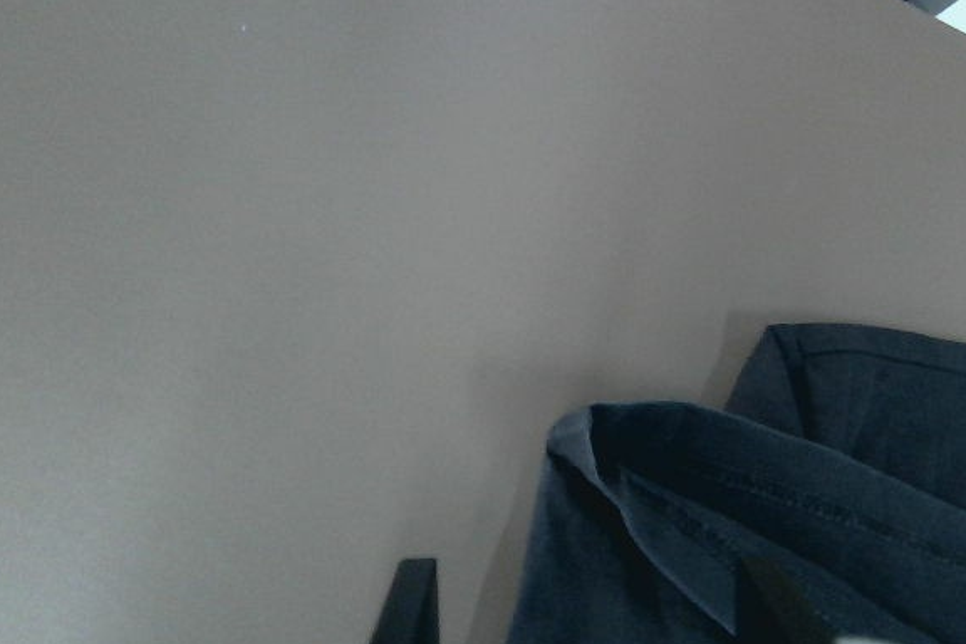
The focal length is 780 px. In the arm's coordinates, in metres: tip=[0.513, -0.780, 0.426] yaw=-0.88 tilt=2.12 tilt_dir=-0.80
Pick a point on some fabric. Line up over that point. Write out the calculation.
Fabric: pixel (886, 463)
Spot straight below the gripper: (591, 586)
Offset right in the picture ≈ 0.156 m
Offset up in the picture ≈ 0.019 m
Picture right, in the arm's axes = (cos(yaw), sin(yaw)) = (cos(-0.88), sin(-0.88)) = (0.637, -0.771)
Picture up, in the arm's axes = (-sin(yaw), cos(yaw)) = (0.771, 0.637)
Move = offset right × picture right + offset up × picture up = 0.156 × (0.637, -0.771) + 0.019 × (0.771, 0.637) = (0.114, -0.108) m
New position = tip + move = (0.513, -0.780) + (0.114, -0.108) = (0.627, -0.888) m
Length of the move = √(0.114² + (-0.108)²) = 0.157 m
Already lined up (within 0.02 m)? 0.157 ≥ 0.02, so no
